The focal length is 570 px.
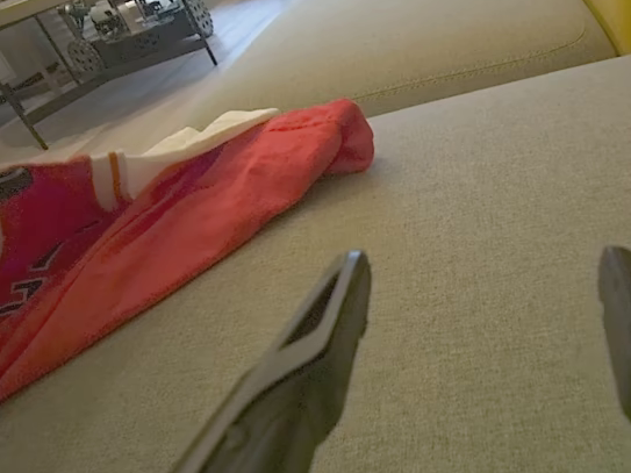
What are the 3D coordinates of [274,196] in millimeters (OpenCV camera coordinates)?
(-22, -23, 358)

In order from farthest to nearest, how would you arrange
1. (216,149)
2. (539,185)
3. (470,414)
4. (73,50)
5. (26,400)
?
(73,50) > (216,149) > (26,400) > (539,185) > (470,414)

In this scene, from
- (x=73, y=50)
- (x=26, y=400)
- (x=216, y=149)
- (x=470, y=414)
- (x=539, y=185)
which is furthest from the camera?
(x=73, y=50)

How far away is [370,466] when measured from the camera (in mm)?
210

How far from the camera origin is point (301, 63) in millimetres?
761

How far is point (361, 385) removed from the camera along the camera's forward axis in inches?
9.31

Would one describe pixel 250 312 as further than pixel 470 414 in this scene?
Yes

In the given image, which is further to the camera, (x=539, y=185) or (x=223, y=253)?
(x=223, y=253)

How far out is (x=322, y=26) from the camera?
873 mm

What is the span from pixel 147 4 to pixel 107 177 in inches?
110.49

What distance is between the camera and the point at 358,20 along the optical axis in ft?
2.72

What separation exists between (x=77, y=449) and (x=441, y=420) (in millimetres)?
161

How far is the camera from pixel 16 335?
0.35 m

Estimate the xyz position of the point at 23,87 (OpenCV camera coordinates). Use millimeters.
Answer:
(-1254, -664, 2877)

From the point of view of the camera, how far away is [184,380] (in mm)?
285

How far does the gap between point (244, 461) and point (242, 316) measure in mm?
230

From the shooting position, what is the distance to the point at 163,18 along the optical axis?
2.84 meters

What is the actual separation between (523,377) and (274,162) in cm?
20.7

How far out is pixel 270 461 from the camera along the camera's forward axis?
7.6 cm

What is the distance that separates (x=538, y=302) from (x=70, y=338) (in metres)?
0.24

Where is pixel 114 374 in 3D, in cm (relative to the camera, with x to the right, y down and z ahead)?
(-9.0, 6.3, 31.1)

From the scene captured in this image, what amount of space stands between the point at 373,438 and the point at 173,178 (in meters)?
0.23

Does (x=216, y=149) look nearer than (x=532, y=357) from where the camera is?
No
